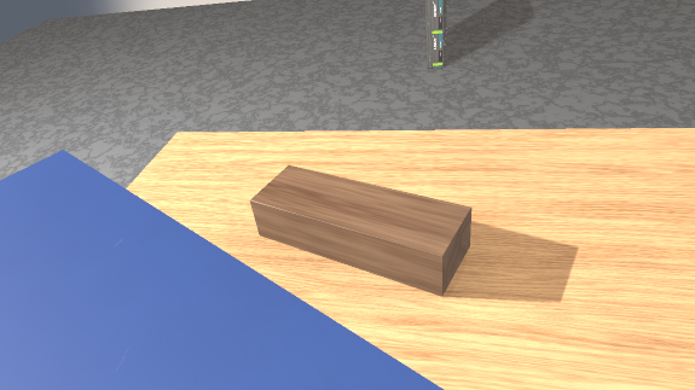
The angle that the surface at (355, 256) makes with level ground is 90 deg.
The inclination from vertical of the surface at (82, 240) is 90 deg.
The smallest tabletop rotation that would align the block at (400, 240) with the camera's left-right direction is 30 deg.
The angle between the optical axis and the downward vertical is 54 deg.
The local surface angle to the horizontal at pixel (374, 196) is 0 deg.
